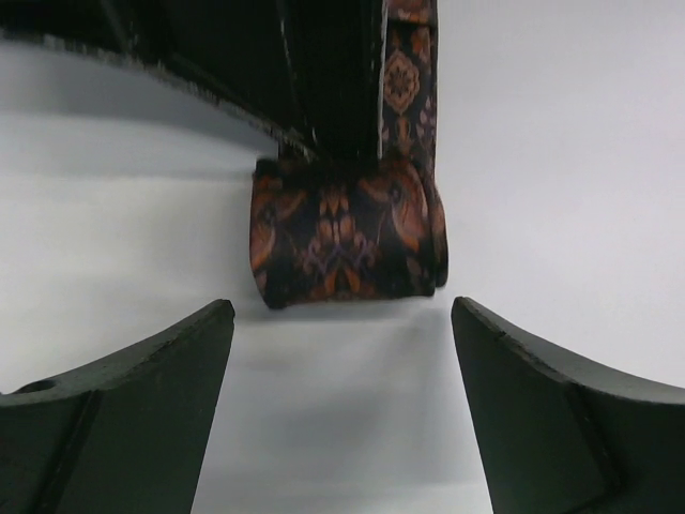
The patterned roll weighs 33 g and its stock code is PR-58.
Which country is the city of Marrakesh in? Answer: Marrakesh is in Morocco.
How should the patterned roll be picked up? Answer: Gently, by its sides.
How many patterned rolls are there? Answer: There is one patterned roll.
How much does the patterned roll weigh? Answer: 33 g
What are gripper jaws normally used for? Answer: They are used for grasping and holding objects.
Please tell me the depth of the point at (13, 266) as seen from the camera. Answer in a sentence. Answer: I'd say 0.146 meters.
